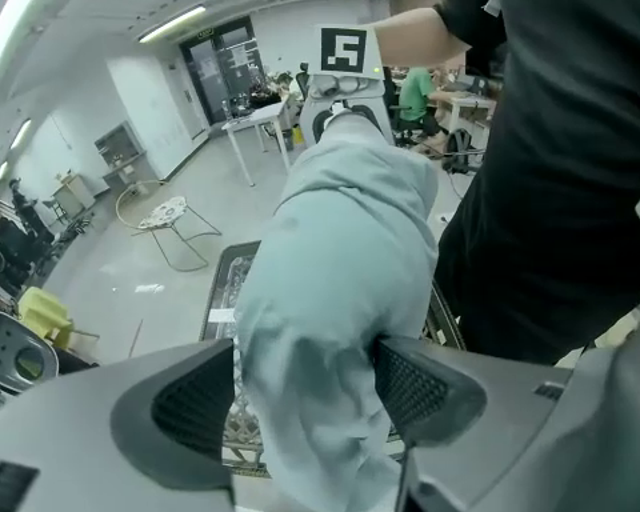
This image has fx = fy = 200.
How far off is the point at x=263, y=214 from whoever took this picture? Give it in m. Around 1.895 m.
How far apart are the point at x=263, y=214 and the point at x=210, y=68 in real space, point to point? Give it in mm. Close to 4896 mm.
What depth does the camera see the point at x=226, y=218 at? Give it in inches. 76.5 in or so.
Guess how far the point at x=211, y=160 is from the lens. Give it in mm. Estimated at 3186 mm.
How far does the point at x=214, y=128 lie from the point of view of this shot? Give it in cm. Maybe 437.7 cm.
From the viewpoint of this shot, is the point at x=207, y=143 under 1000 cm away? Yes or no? Yes
